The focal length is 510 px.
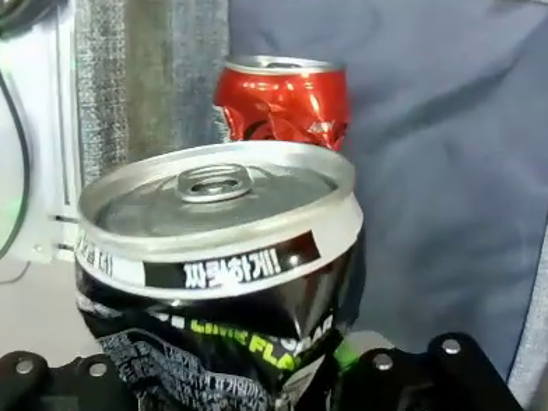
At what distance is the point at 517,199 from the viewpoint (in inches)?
8.91

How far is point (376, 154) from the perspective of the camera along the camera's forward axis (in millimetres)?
234

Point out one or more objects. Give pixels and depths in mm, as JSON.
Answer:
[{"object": "black can", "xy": [213, 304], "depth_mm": 89}]

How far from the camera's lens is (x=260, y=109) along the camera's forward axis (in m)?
0.19

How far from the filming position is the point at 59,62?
1.326 feet

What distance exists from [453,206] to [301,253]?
16.3cm

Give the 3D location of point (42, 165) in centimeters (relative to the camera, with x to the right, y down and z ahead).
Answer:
(-21.3, -3.5, 43.4)

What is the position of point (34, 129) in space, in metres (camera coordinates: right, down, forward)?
(-0.217, -0.068, 0.422)

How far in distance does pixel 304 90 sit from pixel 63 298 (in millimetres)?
1501

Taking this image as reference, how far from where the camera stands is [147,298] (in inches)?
3.54

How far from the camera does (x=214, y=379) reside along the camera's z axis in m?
0.09

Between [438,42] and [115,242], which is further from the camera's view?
[438,42]

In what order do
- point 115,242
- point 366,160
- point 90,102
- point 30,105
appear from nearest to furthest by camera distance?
1. point 115,242
2. point 90,102
3. point 366,160
4. point 30,105

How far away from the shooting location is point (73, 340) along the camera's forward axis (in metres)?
1.53

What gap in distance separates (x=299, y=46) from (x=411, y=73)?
52 mm

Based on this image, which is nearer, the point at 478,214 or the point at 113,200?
the point at 113,200

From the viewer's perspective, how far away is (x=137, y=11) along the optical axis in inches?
7.55
